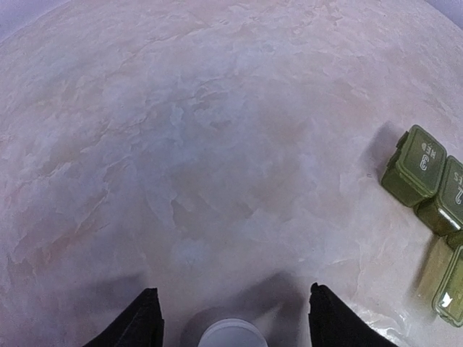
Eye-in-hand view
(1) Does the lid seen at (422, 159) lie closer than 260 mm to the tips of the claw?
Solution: yes
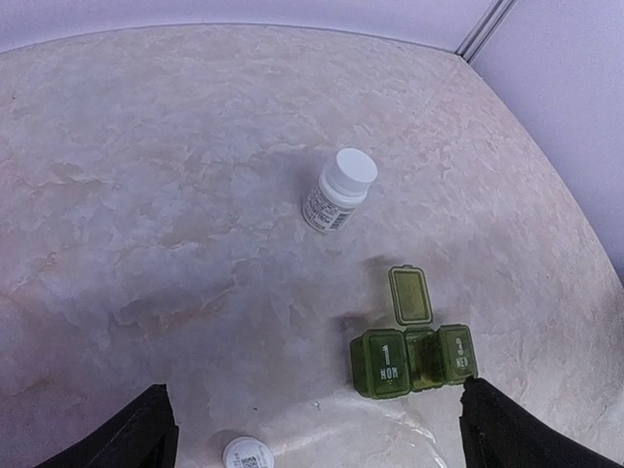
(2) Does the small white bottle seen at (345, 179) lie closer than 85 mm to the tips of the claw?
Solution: no
